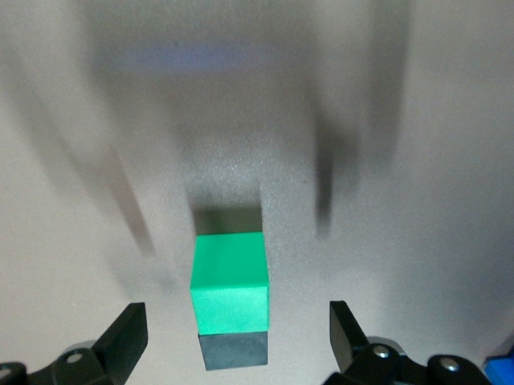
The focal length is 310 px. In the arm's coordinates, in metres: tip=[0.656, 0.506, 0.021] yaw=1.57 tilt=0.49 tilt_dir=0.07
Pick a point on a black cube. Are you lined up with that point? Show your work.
Black cube: at (234, 350)
Where the gripper would land: (238, 306)
Offset right in the image ≈ -0.005 m
Offset up in the image ≈ -0.037 m
Image right, in the arm's axes = (cos(yaw), sin(yaw)) = (cos(1.57), sin(1.57)) = (0.001, 1.000)
Image up, in the arm's axes = (-sin(yaw), cos(yaw)) = (-1.000, 0.001)
Move = offset right × image right + offset up × image up = -0.005 × (0.001, 1.000) + (-0.037) × (-1.000, 0.001) = (0.037, -0.005) m
Target = tip + move = (0.656, 0.506) + (0.037, -0.005) = (0.693, 0.501) m
Distance to move = √(0.037² + (-0.005)²) = 0.037 m
Lined up (within 0.02 m)? 0.037 ≥ 0.02, so no
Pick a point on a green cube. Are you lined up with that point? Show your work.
Green cube: at (230, 281)
Where the gripper would land: (238, 306)
Offset right in the image ≈ -0.002 m
Offset up in the image ≈ 0.031 m
Image right, in the arm's axes = (cos(yaw), sin(yaw)) = (cos(1.57), sin(1.57)) = (0.001, 1.000)
Image up, in the arm's axes = (-sin(yaw), cos(yaw)) = (-1.000, 0.001)
Move = offset right × image right + offset up × image up = -0.002 × (0.001, 1.000) + 0.031 × (-1.000, 0.001) = (-0.031, -0.002) m
Target = tip + move = (0.656, 0.506) + (-0.031, -0.002) = (0.625, 0.504) m
Distance to move = √((-0.031)² + (-0.002)²) = 0.031 m
Lined up (within 0.02 m)? 0.031 ≥ 0.02, so no
